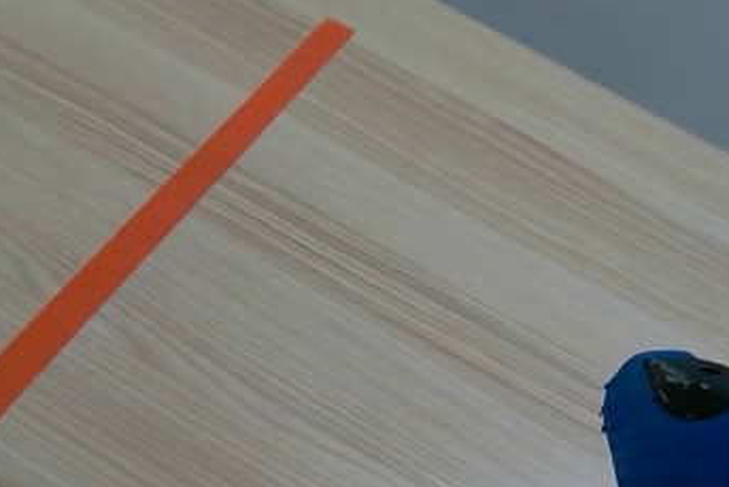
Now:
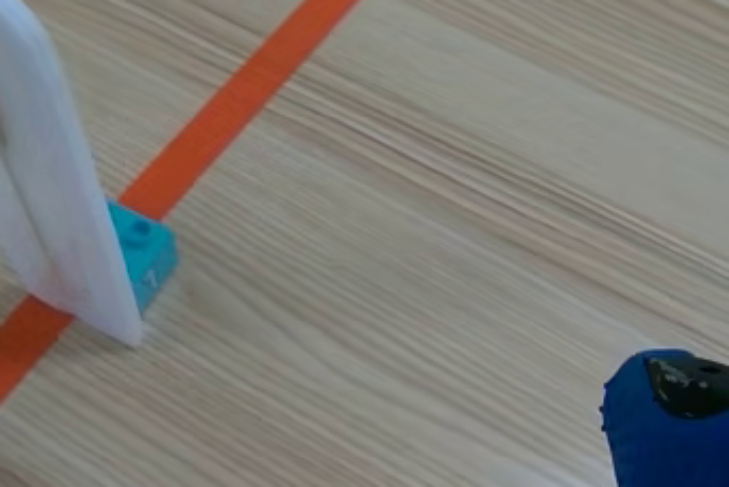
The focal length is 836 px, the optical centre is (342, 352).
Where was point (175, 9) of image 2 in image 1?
[123, 117]
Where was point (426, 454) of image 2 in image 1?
[321, 474]
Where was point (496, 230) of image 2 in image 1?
[375, 308]
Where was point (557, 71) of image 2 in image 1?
[423, 187]
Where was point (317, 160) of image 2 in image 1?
[239, 247]
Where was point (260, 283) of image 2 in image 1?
[194, 342]
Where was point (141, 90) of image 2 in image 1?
[97, 182]
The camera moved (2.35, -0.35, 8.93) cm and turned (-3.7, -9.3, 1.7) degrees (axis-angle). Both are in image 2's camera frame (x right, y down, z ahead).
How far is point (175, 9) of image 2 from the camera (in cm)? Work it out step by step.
Same point in image 1: (123, 117)
Lens distortion: small
Without the rotation = (123, 117) rotated by (3.7, 9.3, -1.7) degrees = (253, 70)
Parallax in x = 253 - 175 = 78 px
Pixels from centre = 253 - 342 = -89 px
Depth = (focal length · move right - pixels from centre · move ahead) / parallax = (836 · 2.35 - (-89) · 8.93) / 78 = (1964.6 - (-794.77)) / 78 = 2759.37 / 78 = 35.4 cm
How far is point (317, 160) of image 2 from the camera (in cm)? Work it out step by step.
Same point in image 1: (239, 247)
Lens distortion: small
Without the rotation = (239, 247) rotated by (3.7, 9.3, -1.7) degrees = (371, 194)
Parallax in x = 371 - 317 = 54 px
Pixels from centre = 371 - 342 = 29 px
Depth = (focal length · move right - pixels from centre · move ahead) / parallax = (836 · 2.35 - 29 · 8.93) / 54 = (1964.6 - 258.97) / 54 = 1705.63 / 54 = 31.6 cm
